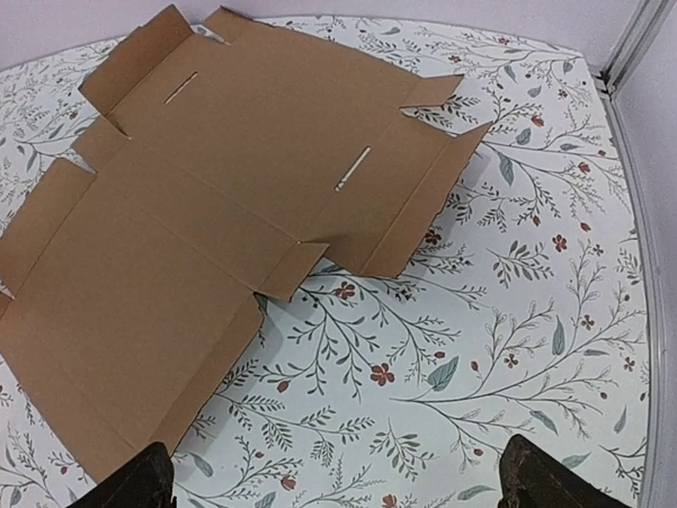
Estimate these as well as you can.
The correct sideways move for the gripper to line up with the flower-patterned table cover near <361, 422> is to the right.
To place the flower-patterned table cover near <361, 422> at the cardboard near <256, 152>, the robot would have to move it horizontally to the left in the image.
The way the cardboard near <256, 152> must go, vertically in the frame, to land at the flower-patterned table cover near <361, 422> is down.
